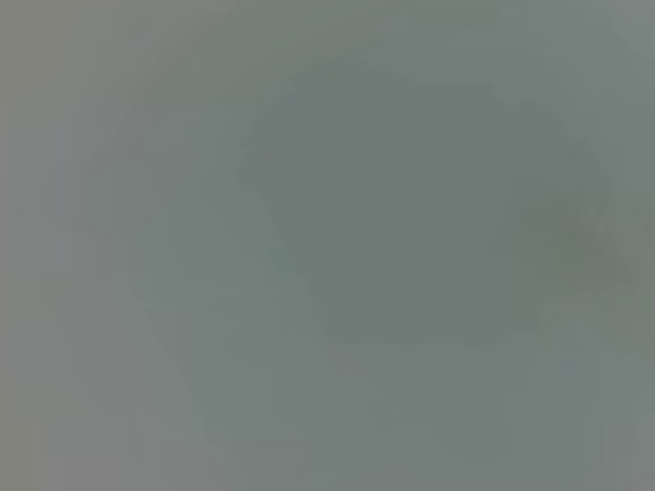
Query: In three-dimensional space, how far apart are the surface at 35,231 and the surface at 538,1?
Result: about 17cm
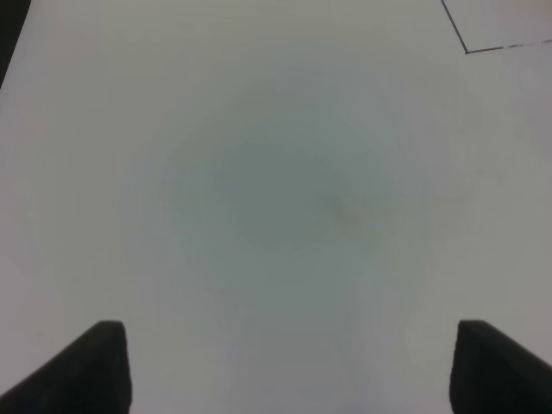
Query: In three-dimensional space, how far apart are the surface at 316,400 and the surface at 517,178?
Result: about 22cm
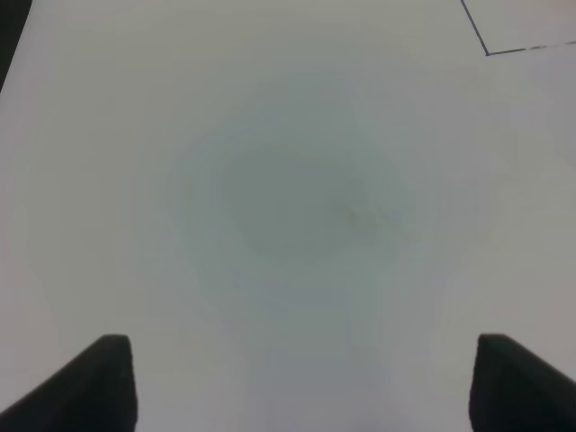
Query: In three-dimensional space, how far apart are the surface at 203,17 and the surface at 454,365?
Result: about 38cm
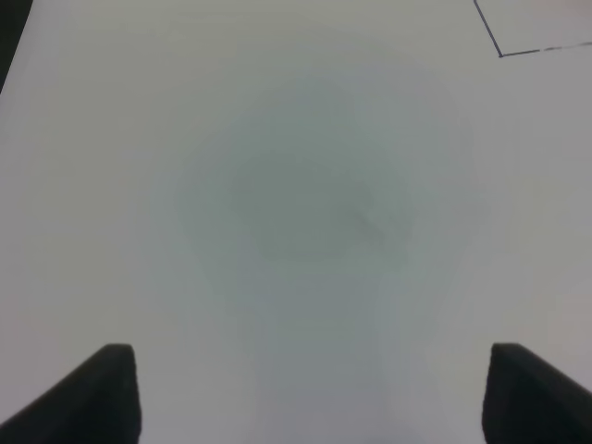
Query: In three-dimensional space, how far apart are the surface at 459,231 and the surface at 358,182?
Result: about 8cm
